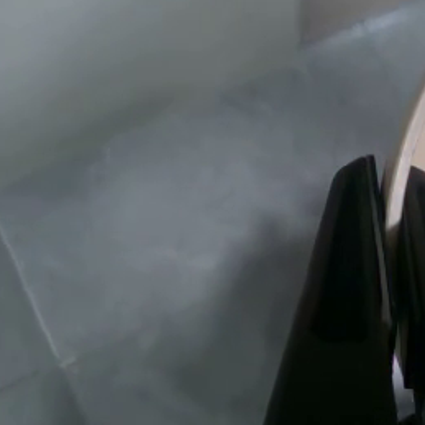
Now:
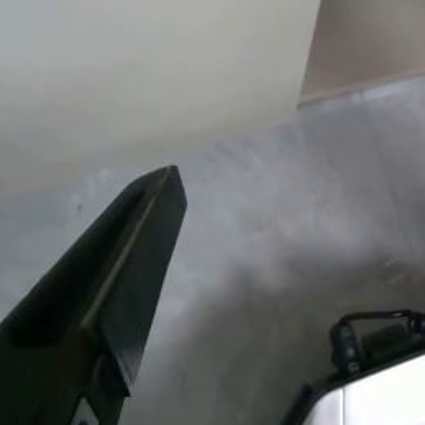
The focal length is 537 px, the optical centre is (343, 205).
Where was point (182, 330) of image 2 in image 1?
[218, 284]
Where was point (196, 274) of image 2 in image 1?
[223, 229]
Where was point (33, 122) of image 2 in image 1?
[36, 96]
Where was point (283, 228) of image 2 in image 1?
[302, 173]
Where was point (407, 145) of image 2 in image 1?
[417, 71]
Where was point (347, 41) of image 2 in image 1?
out of view
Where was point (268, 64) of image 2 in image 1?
[259, 4]
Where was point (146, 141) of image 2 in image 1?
[153, 103]
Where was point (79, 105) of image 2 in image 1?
[77, 73]
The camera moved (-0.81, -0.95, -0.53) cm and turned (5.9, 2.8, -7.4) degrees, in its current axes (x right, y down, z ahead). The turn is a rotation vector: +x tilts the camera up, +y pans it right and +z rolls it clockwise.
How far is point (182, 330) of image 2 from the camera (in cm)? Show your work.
In image 1: (218, 284)
Lens distortion: small
Without the rotation = (218, 284) rotated by (-5.9, -2.8, 7.4) degrees = (174, 324)
Parallax in x = 174 - 182 = -8 px, too small to triangulate
Depth ≈ 68.2 cm
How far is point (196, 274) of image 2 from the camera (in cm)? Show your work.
In image 1: (223, 229)
Lens distortion: small
Without the rotation = (223, 229) rotated by (-5.9, -2.8, 7.4) degrees = (188, 268)
Parallax in x = 188 - 196 = -8 px, too small to triangulate
Depth ≈ 69.0 cm
